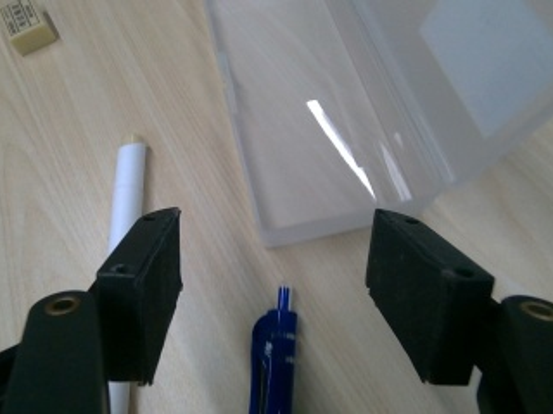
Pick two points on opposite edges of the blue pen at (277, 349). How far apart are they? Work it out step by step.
Actual size ≈ 1.5 cm
Endpoints: (251, 349), (294, 350)
Size in pixels = √((294 − 251)² + (350 − 349)²) = 43 px
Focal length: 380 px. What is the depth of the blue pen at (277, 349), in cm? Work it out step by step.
Depth = focal length × actual size ÷ size in pixels = 380 × 1.5 ÷ 43 = 13.3 cm
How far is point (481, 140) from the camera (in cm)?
12.7
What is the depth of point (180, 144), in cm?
18.3
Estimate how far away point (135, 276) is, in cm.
6.9
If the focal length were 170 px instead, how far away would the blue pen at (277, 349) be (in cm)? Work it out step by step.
Depth = focal length × actual size ÷ size in pixels = 170 × 1.5 ÷ 43 = 5.9 cm
